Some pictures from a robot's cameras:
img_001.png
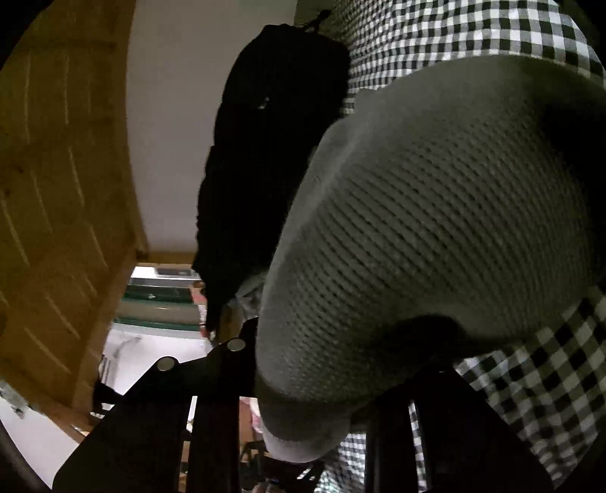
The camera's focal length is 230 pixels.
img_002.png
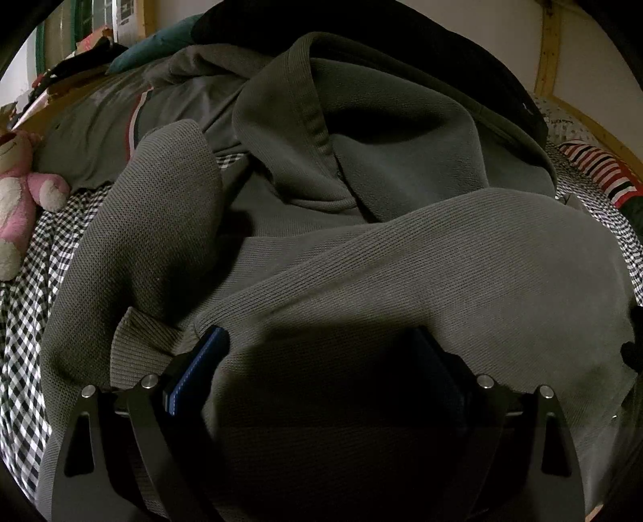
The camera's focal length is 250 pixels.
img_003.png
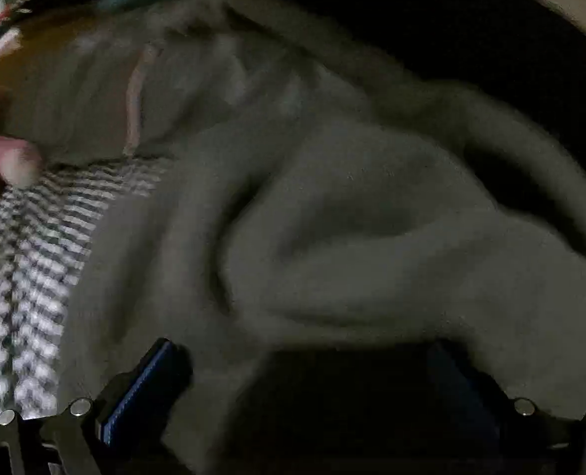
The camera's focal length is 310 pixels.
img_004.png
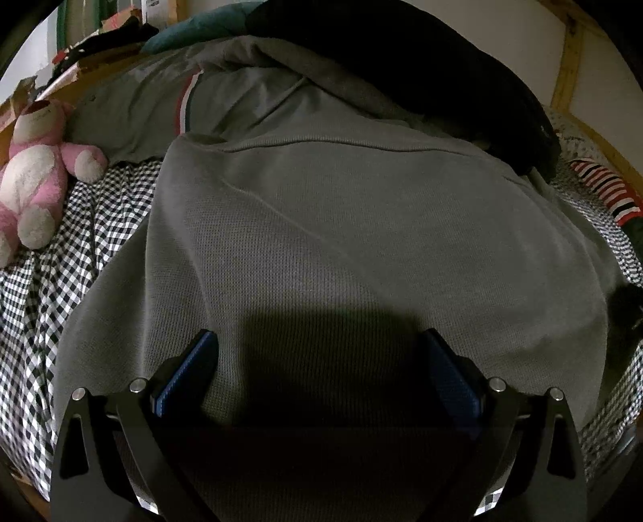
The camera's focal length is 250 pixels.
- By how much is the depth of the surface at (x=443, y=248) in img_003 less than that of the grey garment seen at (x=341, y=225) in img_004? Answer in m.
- 0.043 m
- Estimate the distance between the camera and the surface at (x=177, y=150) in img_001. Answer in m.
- 0.990 m
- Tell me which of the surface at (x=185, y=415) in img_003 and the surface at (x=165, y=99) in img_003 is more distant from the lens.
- the surface at (x=165, y=99) in img_003
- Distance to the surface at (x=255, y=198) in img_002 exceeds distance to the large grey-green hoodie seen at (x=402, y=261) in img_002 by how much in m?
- 0.085 m
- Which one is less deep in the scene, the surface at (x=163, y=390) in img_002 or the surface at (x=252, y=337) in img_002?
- the surface at (x=163, y=390) in img_002
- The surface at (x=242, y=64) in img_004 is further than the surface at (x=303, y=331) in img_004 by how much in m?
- 0.164 m
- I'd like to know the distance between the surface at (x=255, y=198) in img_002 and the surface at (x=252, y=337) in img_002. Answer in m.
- 0.128 m
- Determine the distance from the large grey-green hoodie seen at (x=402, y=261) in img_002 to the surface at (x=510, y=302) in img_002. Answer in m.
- 0.074 m
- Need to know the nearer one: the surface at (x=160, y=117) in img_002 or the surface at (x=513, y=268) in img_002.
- the surface at (x=513, y=268) in img_002
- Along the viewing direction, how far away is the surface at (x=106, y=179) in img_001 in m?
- 0.842 m
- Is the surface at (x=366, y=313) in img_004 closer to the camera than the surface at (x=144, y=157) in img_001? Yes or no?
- yes
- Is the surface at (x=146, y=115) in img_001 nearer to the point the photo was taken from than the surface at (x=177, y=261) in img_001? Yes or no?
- yes
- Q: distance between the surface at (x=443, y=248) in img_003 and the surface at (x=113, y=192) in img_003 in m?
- 0.296 m
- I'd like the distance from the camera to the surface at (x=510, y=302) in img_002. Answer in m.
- 0.109 m
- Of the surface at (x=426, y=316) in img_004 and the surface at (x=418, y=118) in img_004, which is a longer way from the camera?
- the surface at (x=418, y=118) in img_004
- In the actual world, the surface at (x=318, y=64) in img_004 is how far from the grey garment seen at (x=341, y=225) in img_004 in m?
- 0.275 m
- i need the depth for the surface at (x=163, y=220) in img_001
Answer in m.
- 1.196 m
